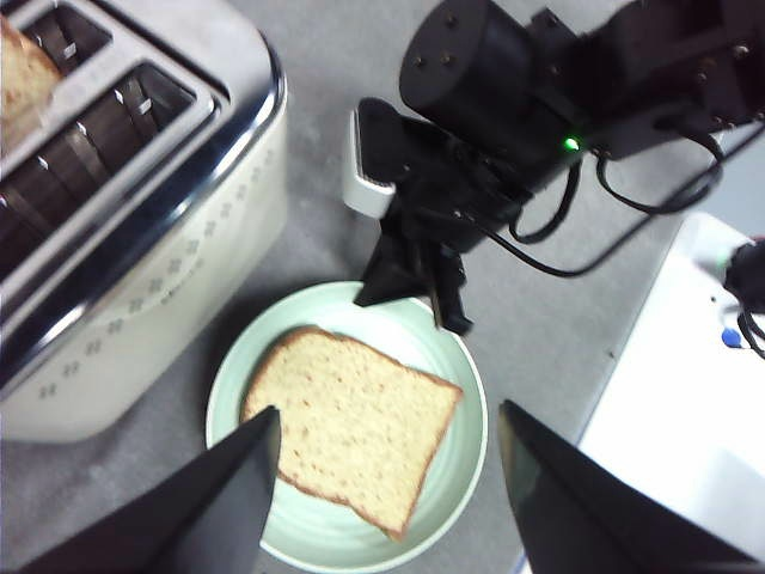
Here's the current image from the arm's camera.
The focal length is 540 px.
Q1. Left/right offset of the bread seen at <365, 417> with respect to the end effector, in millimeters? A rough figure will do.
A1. Left 20 millimetres.

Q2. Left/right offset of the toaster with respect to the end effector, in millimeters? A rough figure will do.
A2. Left 114 millimetres.

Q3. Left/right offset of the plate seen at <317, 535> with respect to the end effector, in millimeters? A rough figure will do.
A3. Left 51 millimetres.

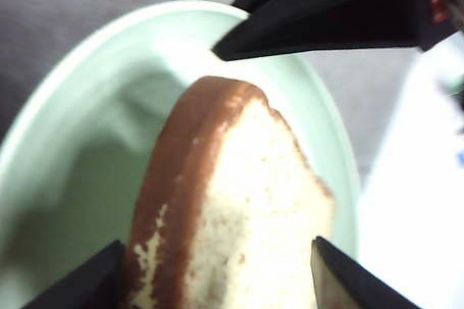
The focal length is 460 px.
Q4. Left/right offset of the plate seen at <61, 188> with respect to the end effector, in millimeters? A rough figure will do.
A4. Left 59 millimetres.

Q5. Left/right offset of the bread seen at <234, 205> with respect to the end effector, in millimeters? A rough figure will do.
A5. Right 3 millimetres.

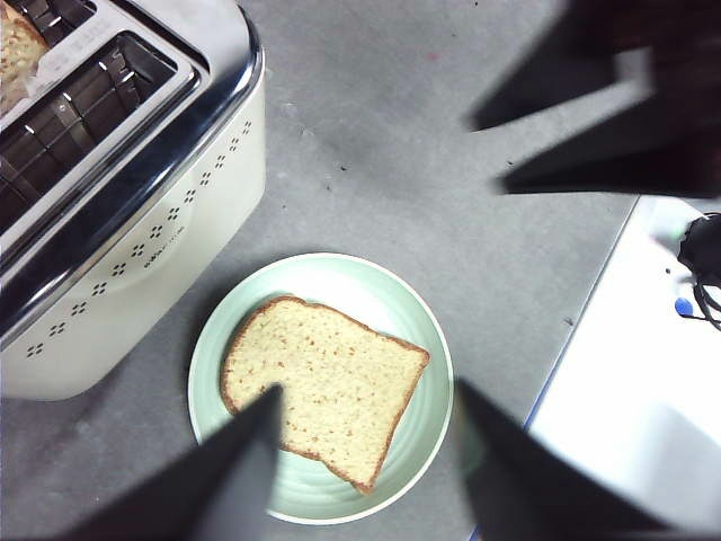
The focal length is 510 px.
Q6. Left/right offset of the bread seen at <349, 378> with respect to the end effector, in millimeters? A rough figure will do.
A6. Left 16 millimetres.

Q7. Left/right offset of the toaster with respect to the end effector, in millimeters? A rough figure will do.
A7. Left 115 millimetres.

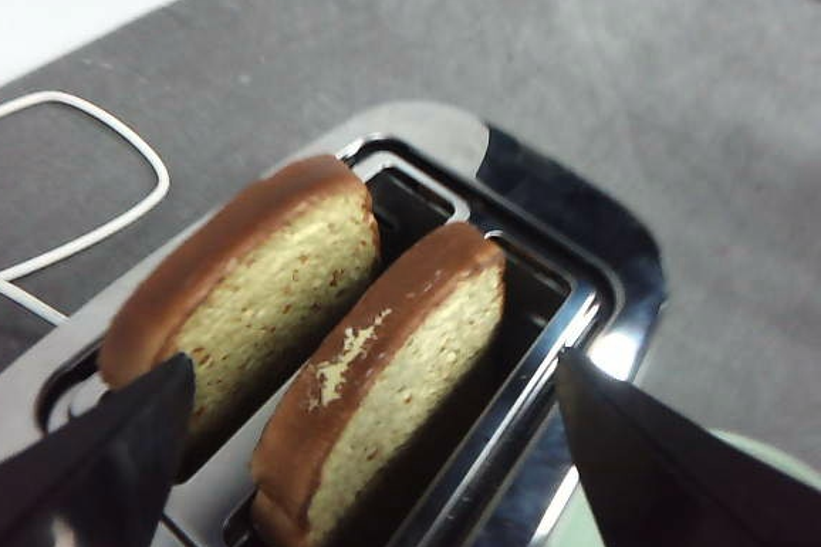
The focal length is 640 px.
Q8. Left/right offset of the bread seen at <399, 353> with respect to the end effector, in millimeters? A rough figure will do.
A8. Right 5 millimetres.

